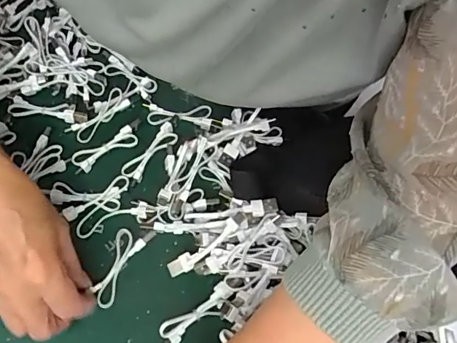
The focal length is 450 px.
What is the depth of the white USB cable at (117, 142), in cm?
42.4
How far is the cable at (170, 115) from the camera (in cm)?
44.4
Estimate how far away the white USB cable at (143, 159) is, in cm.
42.5
